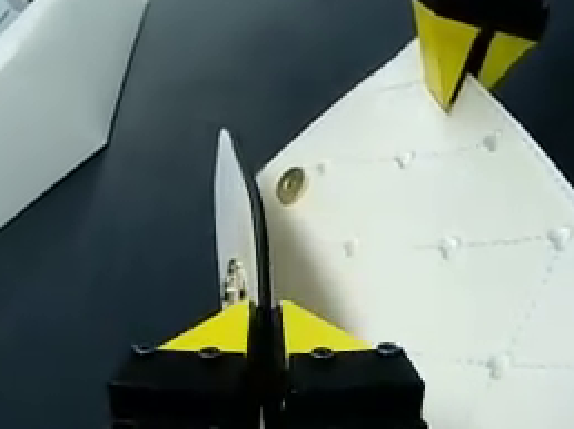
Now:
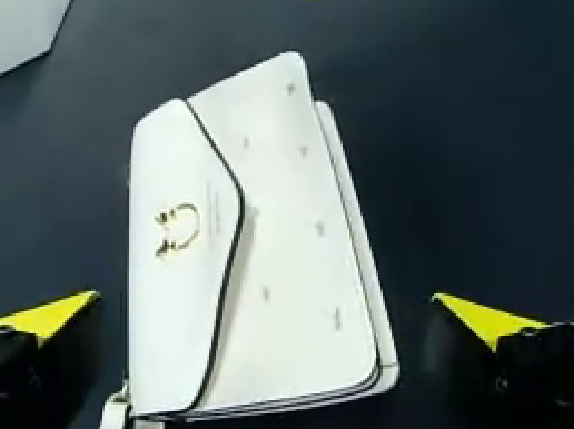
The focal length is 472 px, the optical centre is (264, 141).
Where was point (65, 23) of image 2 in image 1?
[119, 114]
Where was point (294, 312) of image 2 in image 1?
[549, 361]
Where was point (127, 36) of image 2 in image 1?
[193, 104]
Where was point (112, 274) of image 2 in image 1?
hidden
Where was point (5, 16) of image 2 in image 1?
[50, 111]
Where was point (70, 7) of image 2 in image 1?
[122, 96]
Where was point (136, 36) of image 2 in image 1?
[203, 101]
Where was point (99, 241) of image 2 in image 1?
hidden
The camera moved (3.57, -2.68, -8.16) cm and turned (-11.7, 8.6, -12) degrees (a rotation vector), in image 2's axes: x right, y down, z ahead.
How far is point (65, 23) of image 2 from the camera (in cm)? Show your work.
Match in image 1: (119, 114)
Lens distortion: too large to triangulate
Depth: about 58.2 cm
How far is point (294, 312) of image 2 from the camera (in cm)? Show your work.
Match in image 1: (549, 361)
Lens distortion: too large to triangulate
Depth: about 20.5 cm
